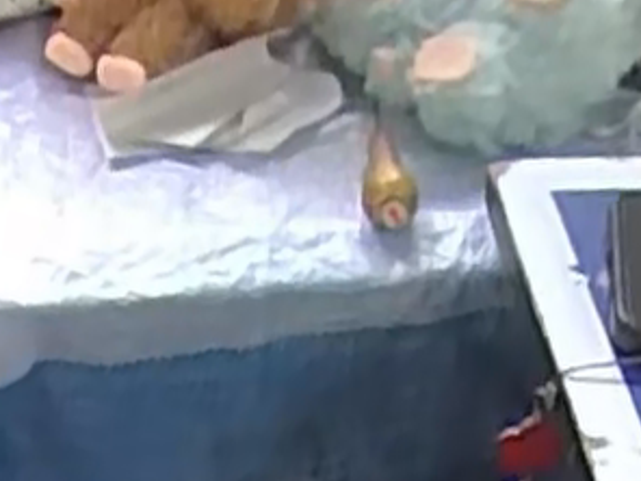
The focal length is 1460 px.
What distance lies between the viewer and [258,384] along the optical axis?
0.564 metres

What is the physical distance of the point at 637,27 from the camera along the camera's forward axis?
2.068 ft

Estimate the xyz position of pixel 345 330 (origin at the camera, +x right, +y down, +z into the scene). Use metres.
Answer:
(0.009, 0.034, 0.559)

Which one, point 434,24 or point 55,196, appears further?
point 434,24

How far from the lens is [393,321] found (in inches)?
22.08

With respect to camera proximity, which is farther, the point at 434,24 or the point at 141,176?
the point at 434,24

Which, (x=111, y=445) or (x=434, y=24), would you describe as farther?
(x=434, y=24)

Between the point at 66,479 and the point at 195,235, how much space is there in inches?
4.58

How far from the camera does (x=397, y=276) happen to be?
1.837 ft

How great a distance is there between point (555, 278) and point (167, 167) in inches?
6.44

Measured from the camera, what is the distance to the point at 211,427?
1.879 ft

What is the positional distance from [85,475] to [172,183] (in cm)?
12.3

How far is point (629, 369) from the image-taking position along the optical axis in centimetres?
47.2

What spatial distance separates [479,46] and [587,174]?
0.081m

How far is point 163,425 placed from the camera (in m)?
0.570

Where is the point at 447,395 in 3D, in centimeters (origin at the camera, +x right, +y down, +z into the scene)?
(4.9, 6.1, 58.0)

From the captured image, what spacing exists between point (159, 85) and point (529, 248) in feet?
0.567

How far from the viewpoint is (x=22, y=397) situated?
55.7cm

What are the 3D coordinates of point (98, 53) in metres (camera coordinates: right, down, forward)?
(-0.094, -0.080, 0.617)

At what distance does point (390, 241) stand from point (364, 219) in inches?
0.52

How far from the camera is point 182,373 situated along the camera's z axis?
55.6cm
